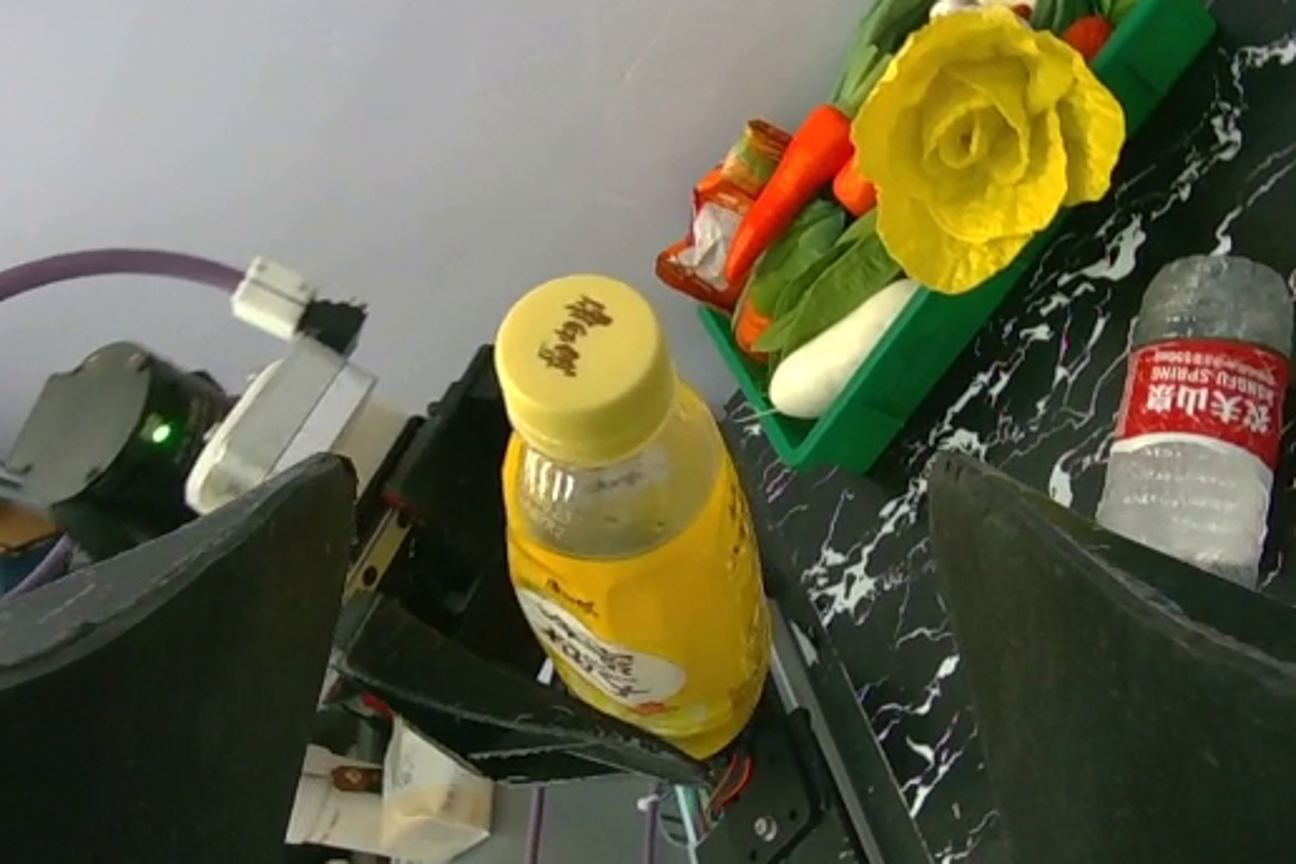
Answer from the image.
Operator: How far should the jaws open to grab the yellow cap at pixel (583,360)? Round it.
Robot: 3 cm
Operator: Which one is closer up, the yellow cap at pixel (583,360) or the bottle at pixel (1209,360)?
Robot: the yellow cap
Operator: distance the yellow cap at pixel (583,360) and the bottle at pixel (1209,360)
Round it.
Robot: 35 cm
